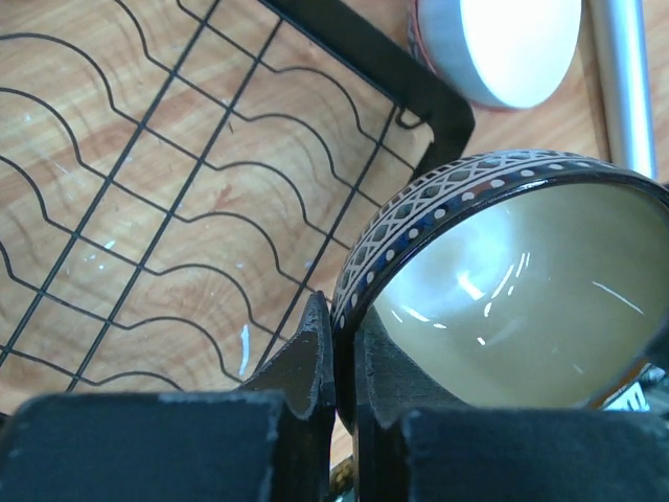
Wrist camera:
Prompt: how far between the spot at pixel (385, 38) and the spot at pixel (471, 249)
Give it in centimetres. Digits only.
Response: 15.5

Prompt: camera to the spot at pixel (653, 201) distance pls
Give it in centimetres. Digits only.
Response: 11.5

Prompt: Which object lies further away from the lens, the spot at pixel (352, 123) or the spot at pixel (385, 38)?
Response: spot at pixel (352, 123)

